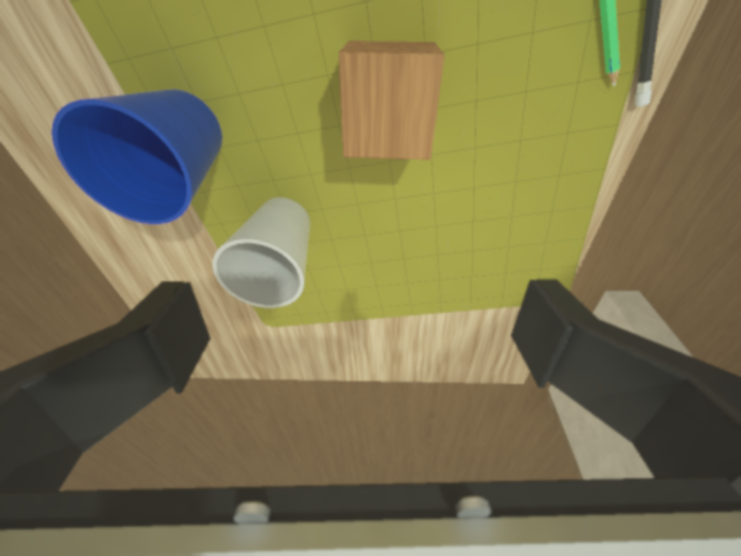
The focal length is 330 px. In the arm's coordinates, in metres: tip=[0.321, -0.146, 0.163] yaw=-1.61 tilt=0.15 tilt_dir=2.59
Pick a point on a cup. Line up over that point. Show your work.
Cup: at (262, 264)
Spot straight below the gripper: (377, 142)
Gap right in the picture: about -0.111 m
Gap up in the picture: about -0.127 m
Picture right, in the arm's axes = (cos(yaw), sin(yaw)) = (cos(-1.61), sin(-1.61)) = (-0.039, -0.999)
Picture up, in the arm's axes = (-sin(yaw), cos(yaw)) = (0.999, -0.039)
Move = gap right * picture right + gap up * picture up = -0.111 * (-0.039, -0.999) + (-0.127) * (0.999, -0.039) = (-0.123, 0.116) m
Goal = tip + move = (0.321, -0.146) + (-0.123, 0.116) = (0.198, -0.030) m
Distance to move = sqrt((-0.123)^2 + 0.116^2) = 0.169 m
Lined up already (within 0.02 m)? 0.169 >= 0.02, so no
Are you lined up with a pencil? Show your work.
Pencil: at (647, 51)
Spot straight below the gripper: (377, 142)
Gap right in the picture: about 0.183 m
Gap up in the picture: about 0.048 m
Picture right, in the arm's axes = (cos(yaw), sin(yaw)) = (cos(-1.61), sin(-1.61)) = (-0.039, -0.999)
Picture up, in the arm's axes = (-sin(yaw), cos(yaw)) = (0.999, -0.039)
Move = gap right * picture right + gap up * picture up = 0.183 * (-0.039, -0.999) + 0.048 * (0.999, -0.039) = (0.041, -0.185) m
Goal = tip + move = (0.321, -0.146) + (0.041, -0.185) = (0.362, -0.331) m
Distance to move = sqrt(0.041^2 + (-0.185)^2) = 0.189 m
Lined up (within 0.02 m)? 0.189 >= 0.02, so no
